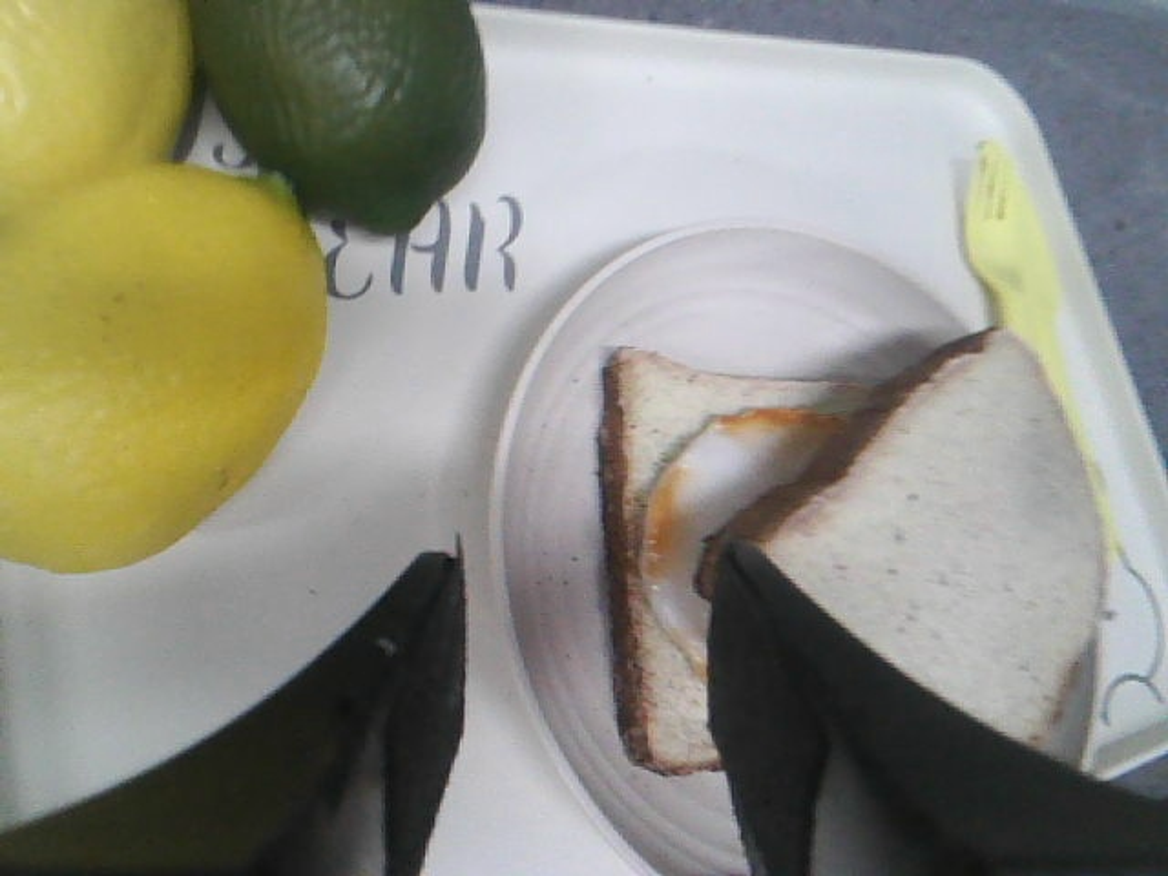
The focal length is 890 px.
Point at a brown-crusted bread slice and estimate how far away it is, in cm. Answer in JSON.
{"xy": [942, 530], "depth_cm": 22.7}
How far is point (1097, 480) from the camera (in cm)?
33.6
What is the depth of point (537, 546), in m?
0.241
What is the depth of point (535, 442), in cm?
24.9
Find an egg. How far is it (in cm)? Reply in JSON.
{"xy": [752, 451], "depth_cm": 24.2}
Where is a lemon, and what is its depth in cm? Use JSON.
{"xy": [165, 287], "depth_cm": 16.2}
